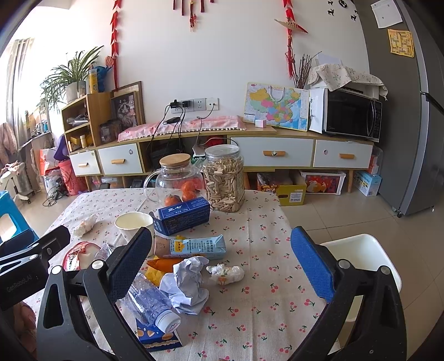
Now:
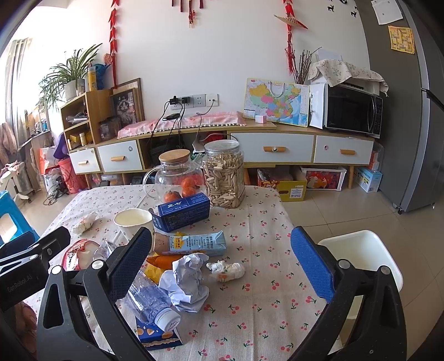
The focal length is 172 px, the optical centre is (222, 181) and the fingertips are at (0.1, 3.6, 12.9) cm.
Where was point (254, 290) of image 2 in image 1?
[253, 292]
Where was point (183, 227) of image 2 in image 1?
[183, 230]
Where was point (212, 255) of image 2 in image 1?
[212, 259]
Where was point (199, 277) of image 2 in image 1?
[199, 280]
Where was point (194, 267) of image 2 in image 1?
[194, 270]
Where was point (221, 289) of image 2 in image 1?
[221, 292]
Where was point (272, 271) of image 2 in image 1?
[271, 274]
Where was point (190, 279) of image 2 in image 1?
[190, 282]
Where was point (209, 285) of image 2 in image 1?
[208, 288]
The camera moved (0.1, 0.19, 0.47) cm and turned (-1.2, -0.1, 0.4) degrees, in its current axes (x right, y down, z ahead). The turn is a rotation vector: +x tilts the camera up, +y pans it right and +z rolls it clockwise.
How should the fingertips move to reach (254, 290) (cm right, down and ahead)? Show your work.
Same point in image 1: (253, 292)
Lens distortion: too large to triangulate
Estimated depth ≈ 22.5 cm
Right of the camera ≈ 5.1 cm
Down from the camera ≈ 16.9 cm
Offset = (right, down, depth) − fingertips = (5.1, 16.9, 22.5) − (0.1, 3.6, 12.9) = (5.0, 13.3, 9.6) cm
If I closed now, would that point be between the fingertips? no
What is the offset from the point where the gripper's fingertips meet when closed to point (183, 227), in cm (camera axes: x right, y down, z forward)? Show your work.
Same point in image 1: (183, 230)
Lens distortion: small
Corrected for the turn = (183, 230) rotated by (1.2, 0.1, -0.4) degrees = (184, 226)
Parallax in x = 184 − 183 = 1 px, too small to triangulate
Estimated depth ≈ 37.0 cm
Right of the camera ≈ -8.8 cm
Down from the camera ≈ 10.3 cm
Offset = (right, down, depth) − fingertips = (-8.8, 10.3, 37.0) − (0.1, 3.6, 12.9) = (-8.9, 6.7, 24.1) cm
If I closed now, would that point be between the fingertips? no
